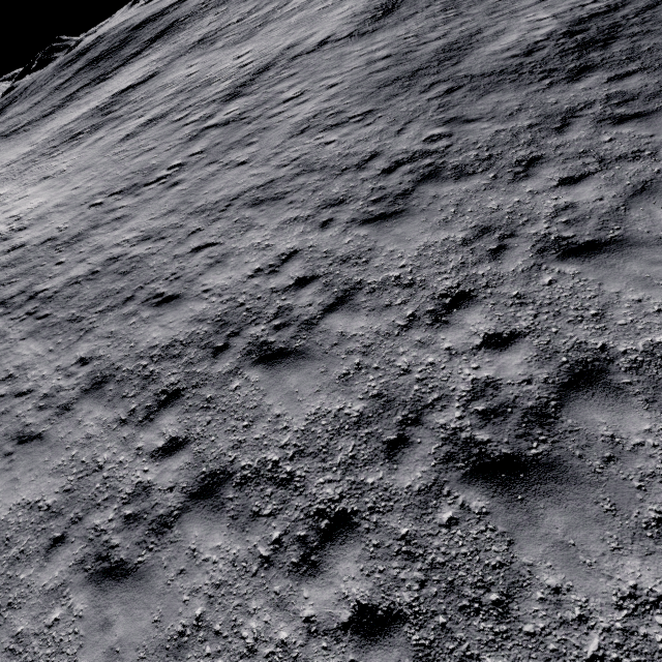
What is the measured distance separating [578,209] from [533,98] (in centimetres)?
460

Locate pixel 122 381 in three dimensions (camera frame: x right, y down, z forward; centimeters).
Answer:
(-460, 111, 730)

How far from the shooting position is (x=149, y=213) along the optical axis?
40.4 ft

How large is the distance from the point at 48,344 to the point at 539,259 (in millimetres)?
11895

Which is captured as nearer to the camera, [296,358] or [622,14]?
[296,358]

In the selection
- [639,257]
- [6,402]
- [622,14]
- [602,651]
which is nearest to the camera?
[602,651]

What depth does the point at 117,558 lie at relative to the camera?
508 centimetres

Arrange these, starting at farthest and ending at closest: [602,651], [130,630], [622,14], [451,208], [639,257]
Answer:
1. [622,14]
2. [451,208]
3. [639,257]
4. [130,630]
5. [602,651]

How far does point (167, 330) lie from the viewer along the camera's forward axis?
7844 millimetres

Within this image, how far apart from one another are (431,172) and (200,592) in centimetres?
939

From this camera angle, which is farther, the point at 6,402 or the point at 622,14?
the point at 622,14

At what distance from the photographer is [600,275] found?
533 cm

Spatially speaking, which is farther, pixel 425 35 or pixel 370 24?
pixel 370 24

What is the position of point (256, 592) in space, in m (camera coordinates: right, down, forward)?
(-0.98, 3.40, 4.31)

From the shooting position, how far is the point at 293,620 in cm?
404

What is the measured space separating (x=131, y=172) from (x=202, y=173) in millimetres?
5715

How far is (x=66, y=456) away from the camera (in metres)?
6.48

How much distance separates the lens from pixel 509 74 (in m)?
9.74

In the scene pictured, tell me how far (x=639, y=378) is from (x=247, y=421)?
577cm

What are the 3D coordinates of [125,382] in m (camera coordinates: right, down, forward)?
(-4.50, 1.12, 7.25)

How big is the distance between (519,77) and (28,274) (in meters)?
17.5

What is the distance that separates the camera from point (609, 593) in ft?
11.1

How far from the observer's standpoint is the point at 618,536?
3.60 meters
